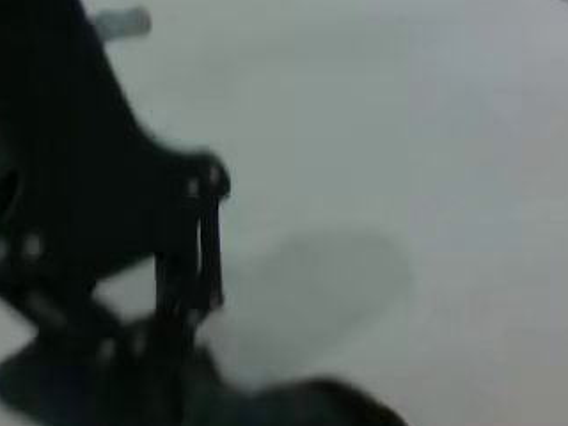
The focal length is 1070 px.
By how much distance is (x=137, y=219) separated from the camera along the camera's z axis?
0.972 ft

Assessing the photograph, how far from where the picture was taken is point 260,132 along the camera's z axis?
1.729 ft

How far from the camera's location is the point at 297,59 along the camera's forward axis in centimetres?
58.7

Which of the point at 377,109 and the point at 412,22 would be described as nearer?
the point at 377,109

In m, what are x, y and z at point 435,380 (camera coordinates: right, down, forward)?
(0.054, 0.060, 0.392)

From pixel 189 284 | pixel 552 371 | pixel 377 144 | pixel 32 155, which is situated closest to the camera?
pixel 32 155

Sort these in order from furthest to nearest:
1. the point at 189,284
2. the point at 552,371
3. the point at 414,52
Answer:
the point at 414,52
the point at 552,371
the point at 189,284

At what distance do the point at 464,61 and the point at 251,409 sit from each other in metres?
0.321

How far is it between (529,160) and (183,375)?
25.2 centimetres

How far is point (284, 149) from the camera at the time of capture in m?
0.514

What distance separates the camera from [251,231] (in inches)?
18.16

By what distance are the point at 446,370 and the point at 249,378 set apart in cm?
7.2

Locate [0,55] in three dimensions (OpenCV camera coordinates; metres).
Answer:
(-0.077, -0.043, 0.287)

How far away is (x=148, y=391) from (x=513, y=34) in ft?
1.243

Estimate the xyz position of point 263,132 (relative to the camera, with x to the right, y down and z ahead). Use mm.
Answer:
(-10, -40, 527)

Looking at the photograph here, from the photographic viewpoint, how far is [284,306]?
1.387ft

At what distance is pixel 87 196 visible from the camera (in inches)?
11.41

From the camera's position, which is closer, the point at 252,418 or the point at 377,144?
the point at 252,418

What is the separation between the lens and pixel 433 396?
0.386 metres

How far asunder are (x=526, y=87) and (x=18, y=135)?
1.131 feet

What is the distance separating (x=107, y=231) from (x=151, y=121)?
9.74 inches

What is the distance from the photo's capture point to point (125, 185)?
0.295m

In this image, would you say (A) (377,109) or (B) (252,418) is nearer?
(B) (252,418)
